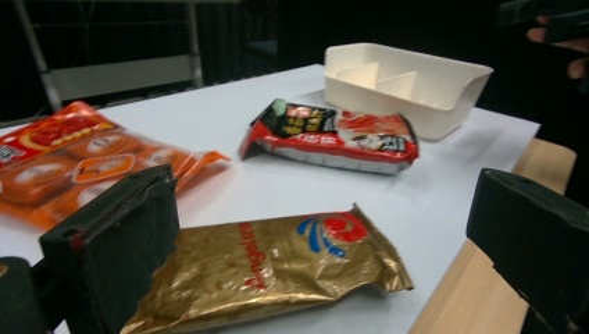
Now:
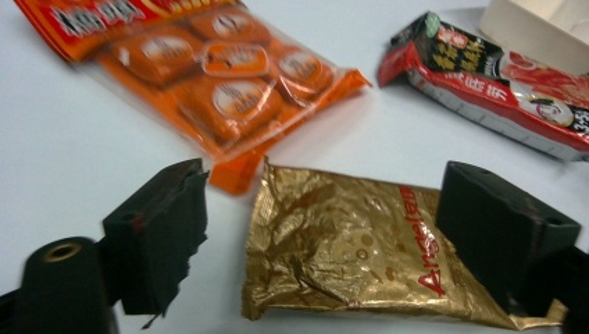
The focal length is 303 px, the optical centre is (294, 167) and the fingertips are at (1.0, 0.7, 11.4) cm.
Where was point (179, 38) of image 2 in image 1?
[55, 163]
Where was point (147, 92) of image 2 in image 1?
[22, 212]
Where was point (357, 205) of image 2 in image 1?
[199, 244]
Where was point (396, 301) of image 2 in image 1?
[223, 305]
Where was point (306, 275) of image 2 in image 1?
[151, 309]
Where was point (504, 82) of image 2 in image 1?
[335, 132]
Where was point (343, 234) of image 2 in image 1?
[182, 268]
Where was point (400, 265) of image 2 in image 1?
[229, 277]
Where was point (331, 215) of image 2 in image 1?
[175, 257]
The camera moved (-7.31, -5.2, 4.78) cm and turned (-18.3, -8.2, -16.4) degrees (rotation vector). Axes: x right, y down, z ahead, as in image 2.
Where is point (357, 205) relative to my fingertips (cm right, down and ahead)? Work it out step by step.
In image 1: (199, 244)
Lens distortion: small
Without the rotation = (199, 244) rotated by (18.3, 8.2, 16.4) degrees = (242, 124)
Disparity in x = 242 - 357 = -115 px
Pixels from centre = 242 - 294 = -52 px
Depth = (focal length * move right - pixels from centre * move ahead) / disparity = (303 * (-7.31) - (-52) * 4.78) / (-115) = (-2214.93 - (-248.56)) / (-115) = -1966.37 / (-115) = 17.1 cm
Right of the camera = (x - centre x) * depth / focal length = (357 - 294) * 17.1 / 303 = 3.6 cm
Down from the camera = (y - centre y) * depth / focal length = (205 - 167) * 17.1 / 303 = 2.1 cm
Offset = (right, down, depth) - fingertips = (3.6, 2.1, 17.1) - (1.0, 0.7, 11.4) = (2.6, 1.4, 5.7) cm
Would the fingertips close on that exact spot? no
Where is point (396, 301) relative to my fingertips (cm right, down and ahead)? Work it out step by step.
In image 1: (223, 305)
Lens distortion: small
Without the rotation = (223, 305) rotated by (18.3, 8.2, 16.4) degrees = (252, 182)
Disparity in x = 252 - 396 = -144 px
Pixels from centre = 252 - 294 = -42 px
Depth = (focal length * move right - pixels from centre * move ahead) / disparity = (303 * (-7.31) - (-42) * 4.78) / (-144) = (-2214.93 - (-200.76)) / (-144) = -2014.17 / (-144) = 14.0 cm
Right of the camera = (x - centre x) * depth / focal length = (396 - 294) * 14.0 / 303 = 4.7 cm
Down from the camera = (y - centre y) * depth / focal length = (301 - 167) * 14.0 / 303 = 6.2 cm
Offset = (right, down, depth) - fingertips = (4.7, 6.2, 14.0) - (1.0, 0.7, 11.4) = (3.7, 5.5, 2.6) cm
Would the fingertips close on that exact spot? no
